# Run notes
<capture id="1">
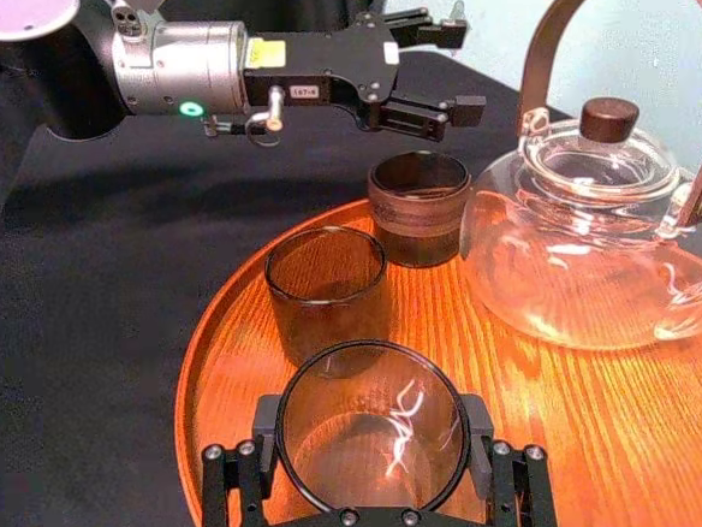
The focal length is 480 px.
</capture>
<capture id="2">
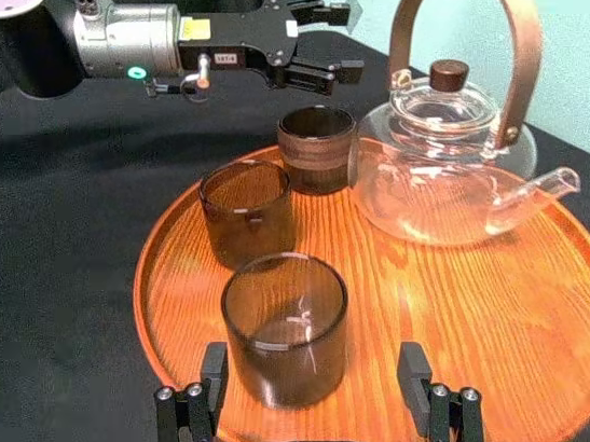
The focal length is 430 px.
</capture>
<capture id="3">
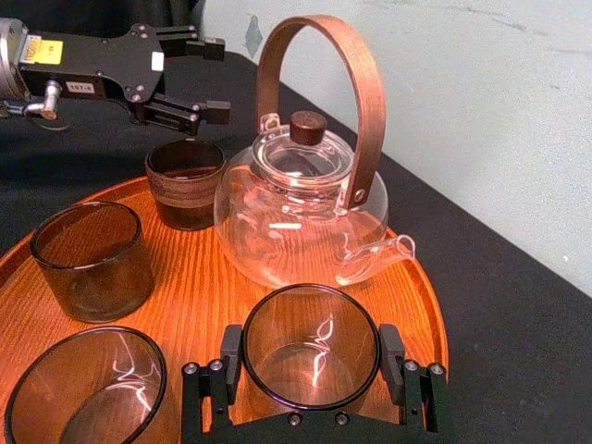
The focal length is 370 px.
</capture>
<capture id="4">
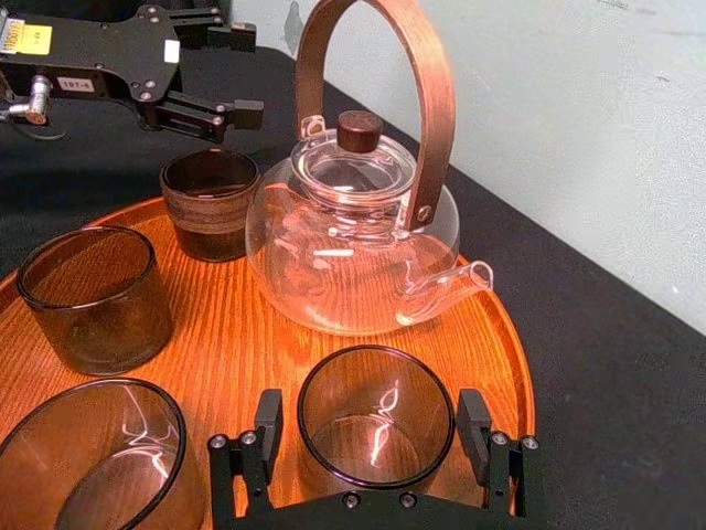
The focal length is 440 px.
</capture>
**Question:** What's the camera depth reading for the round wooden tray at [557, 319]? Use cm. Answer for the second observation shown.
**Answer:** 26.4cm, roughly.

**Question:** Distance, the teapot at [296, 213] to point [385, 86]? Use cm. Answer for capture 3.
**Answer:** It's about 28.9cm.

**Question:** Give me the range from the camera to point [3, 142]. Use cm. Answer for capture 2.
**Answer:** About 53.8cm from the camera.

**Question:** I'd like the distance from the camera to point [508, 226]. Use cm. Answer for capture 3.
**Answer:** Its depth is about 37.0cm.

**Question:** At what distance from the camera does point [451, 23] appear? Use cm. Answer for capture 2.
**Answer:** It's 56.0cm away.

